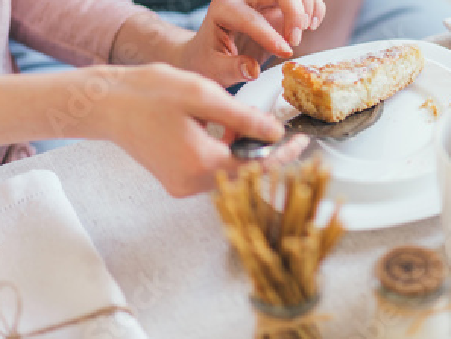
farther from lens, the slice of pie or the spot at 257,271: slice of pie
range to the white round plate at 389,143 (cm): 79.0
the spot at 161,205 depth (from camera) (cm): 77.2
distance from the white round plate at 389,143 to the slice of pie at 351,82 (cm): 5.0
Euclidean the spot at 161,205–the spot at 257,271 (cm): 18.2
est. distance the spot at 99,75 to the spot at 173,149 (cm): 7.5
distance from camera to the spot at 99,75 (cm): 73.4
